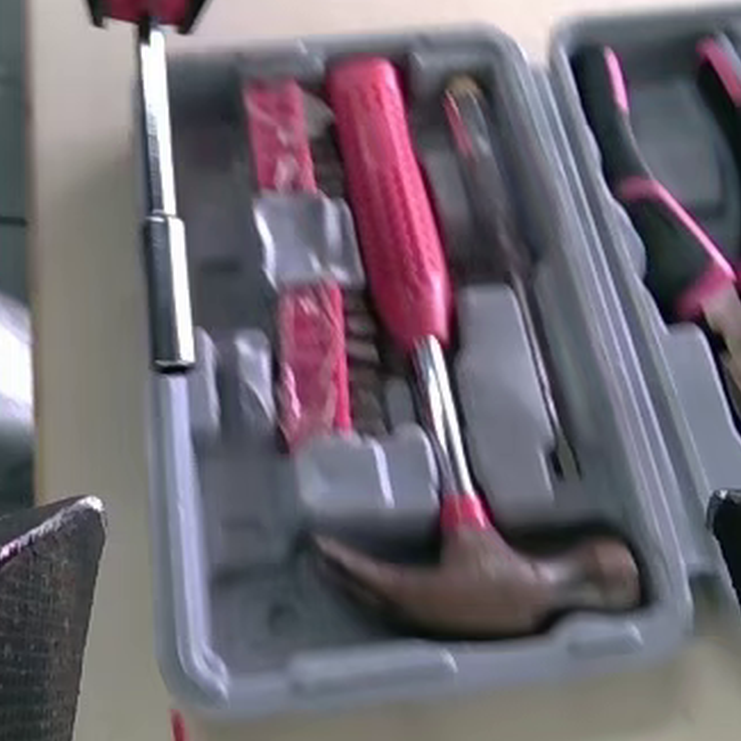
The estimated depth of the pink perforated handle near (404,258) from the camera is 0.241 m.
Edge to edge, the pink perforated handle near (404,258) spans 0.021 m.
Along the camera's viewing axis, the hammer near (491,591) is 0.203 m out.
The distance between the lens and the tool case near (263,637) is 0.205 m.
